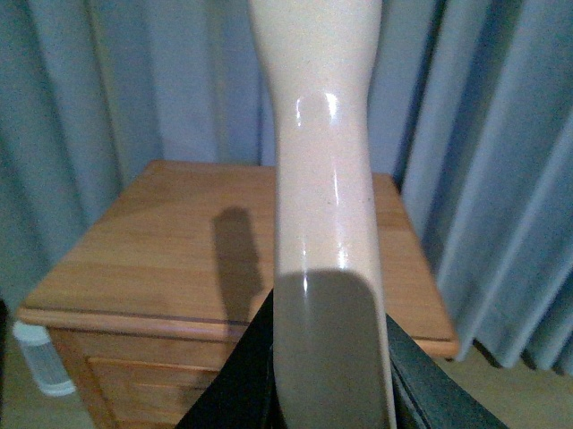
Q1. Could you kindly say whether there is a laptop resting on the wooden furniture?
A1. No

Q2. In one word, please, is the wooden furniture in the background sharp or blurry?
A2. Blurry

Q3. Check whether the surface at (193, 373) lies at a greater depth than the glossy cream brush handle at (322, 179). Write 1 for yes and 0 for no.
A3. 1

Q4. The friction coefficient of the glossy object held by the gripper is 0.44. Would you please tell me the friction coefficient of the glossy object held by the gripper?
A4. The friction coefficient of the held glossy object is 0.44.

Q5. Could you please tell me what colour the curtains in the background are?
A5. Blue-grey

